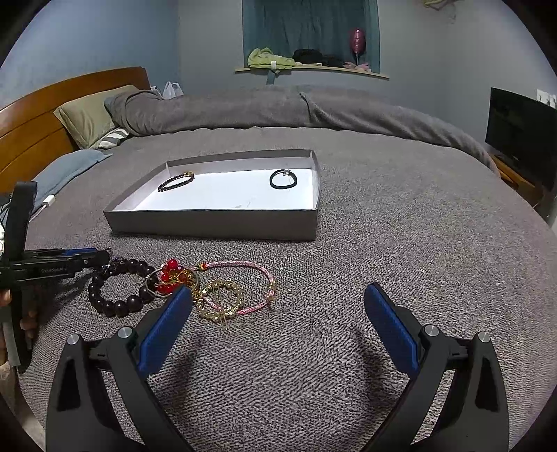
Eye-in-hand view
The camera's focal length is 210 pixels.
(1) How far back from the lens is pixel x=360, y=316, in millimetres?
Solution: 133 millimetres
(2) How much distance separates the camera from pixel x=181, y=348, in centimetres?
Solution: 12 centimetres
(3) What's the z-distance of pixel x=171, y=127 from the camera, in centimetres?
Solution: 79 centimetres
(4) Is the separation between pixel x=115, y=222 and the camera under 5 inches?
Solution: no
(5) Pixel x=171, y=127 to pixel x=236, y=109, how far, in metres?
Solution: 0.32 metres
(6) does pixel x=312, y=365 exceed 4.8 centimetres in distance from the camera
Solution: yes
